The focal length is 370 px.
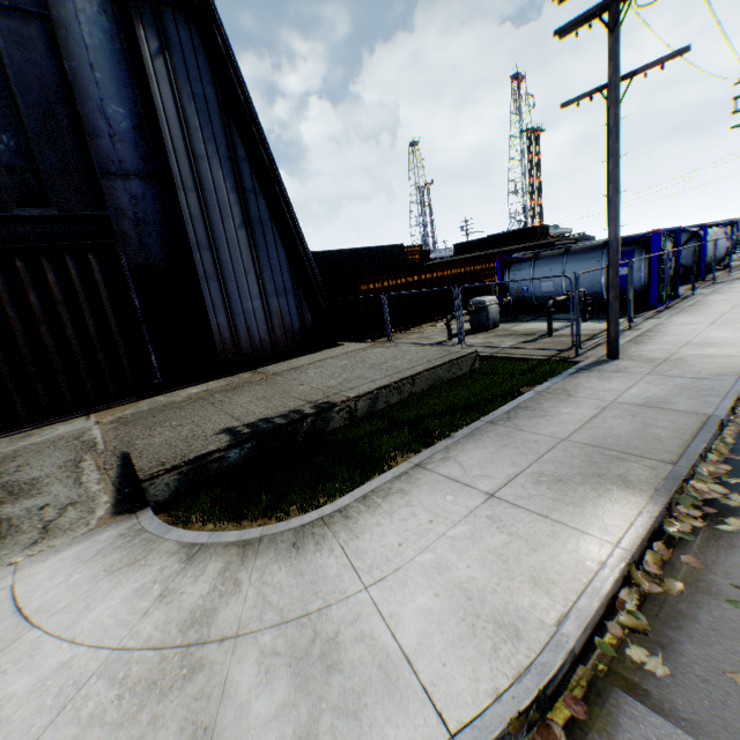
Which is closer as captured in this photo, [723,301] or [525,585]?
[525,585]

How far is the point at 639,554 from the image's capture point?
3.58 m

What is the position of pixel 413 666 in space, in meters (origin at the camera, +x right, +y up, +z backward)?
(0.32, -2.18, -2.72)

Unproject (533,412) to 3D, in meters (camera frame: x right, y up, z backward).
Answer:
(3.01, -0.78, -6.81)

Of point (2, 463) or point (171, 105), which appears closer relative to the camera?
point (2, 463)

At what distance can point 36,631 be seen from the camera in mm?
3594

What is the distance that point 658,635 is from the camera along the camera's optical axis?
9.40ft

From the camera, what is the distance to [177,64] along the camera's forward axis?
35.0 ft

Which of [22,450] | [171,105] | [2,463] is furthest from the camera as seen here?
[171,105]

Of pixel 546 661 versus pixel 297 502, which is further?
pixel 297 502

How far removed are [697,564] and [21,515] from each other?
8448mm

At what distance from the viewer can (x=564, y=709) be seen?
2496 mm

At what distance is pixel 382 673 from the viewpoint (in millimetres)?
2711

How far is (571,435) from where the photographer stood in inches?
226

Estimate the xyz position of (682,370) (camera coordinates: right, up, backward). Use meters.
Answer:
(6.49, -0.01, -7.68)

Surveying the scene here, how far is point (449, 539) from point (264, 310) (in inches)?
423

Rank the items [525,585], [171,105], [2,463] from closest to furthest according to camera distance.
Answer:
[525,585] → [2,463] → [171,105]

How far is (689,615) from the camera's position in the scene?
9.76 ft

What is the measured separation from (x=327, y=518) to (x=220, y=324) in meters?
9.20

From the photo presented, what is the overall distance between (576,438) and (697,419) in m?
1.87

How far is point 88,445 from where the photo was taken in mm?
7328

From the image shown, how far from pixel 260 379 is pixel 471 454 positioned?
7076mm

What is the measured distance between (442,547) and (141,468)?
15.6 feet
